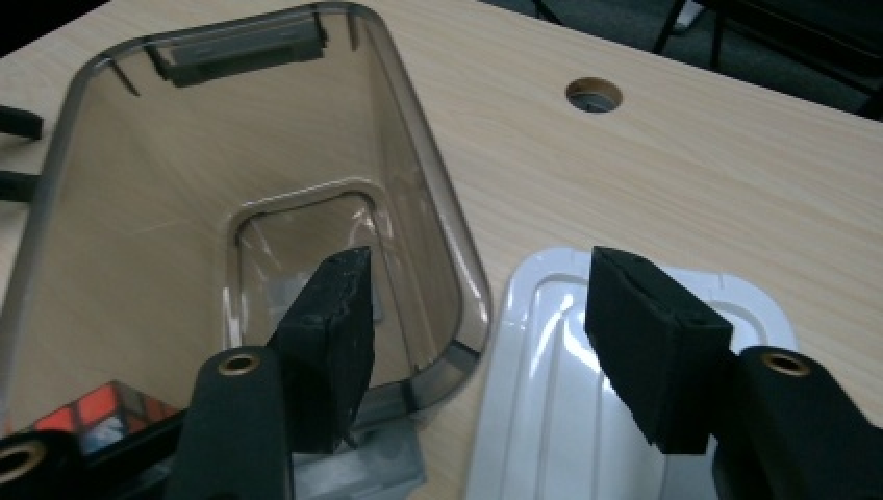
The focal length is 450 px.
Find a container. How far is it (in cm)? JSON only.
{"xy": [244, 161], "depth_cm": 31.9}
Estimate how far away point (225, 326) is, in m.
0.292
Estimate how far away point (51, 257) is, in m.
0.173
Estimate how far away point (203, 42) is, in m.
0.254
